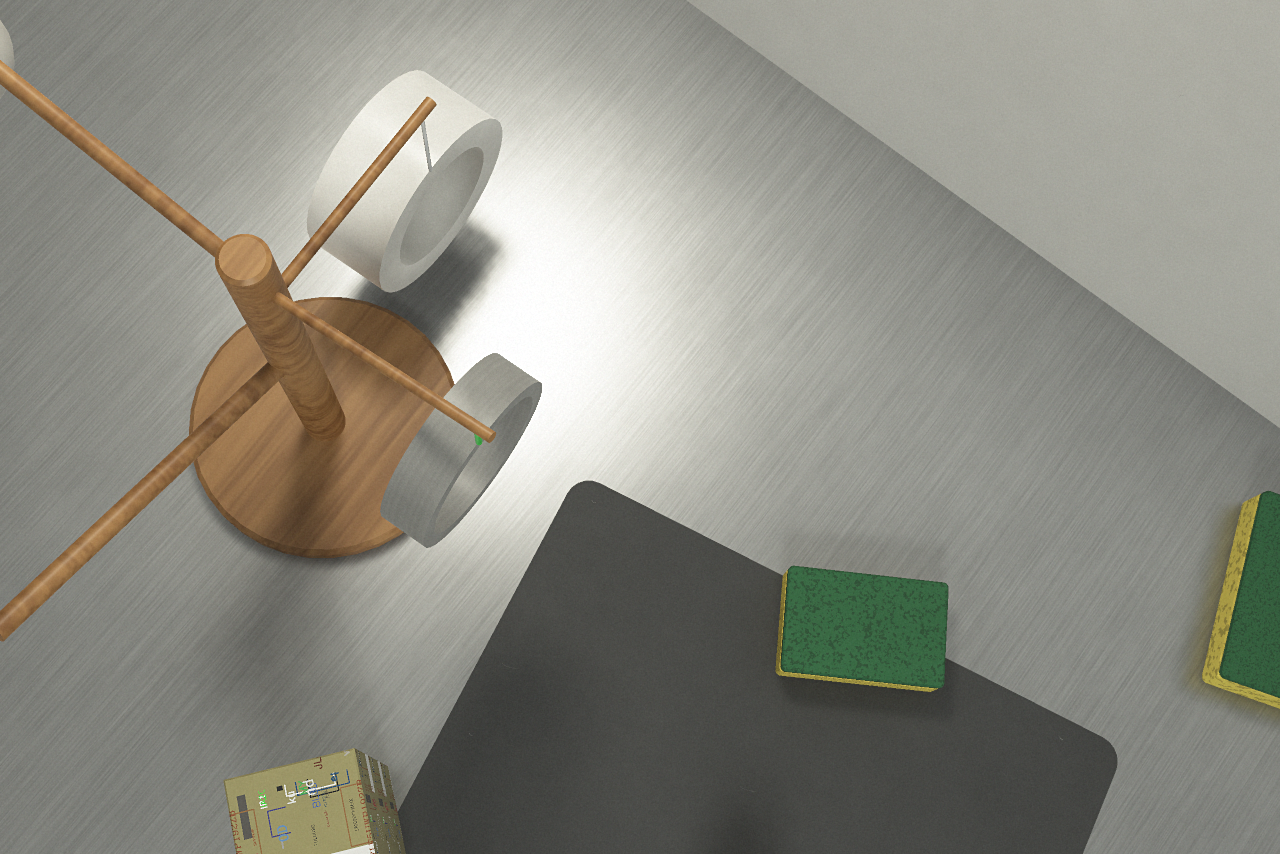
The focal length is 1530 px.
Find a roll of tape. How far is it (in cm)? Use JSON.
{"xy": [456, 446], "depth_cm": 65.7}
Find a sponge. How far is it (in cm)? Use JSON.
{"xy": [862, 629], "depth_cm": 86.1}
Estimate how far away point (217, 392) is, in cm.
88.6
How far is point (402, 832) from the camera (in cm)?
84.1
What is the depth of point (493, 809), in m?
0.847
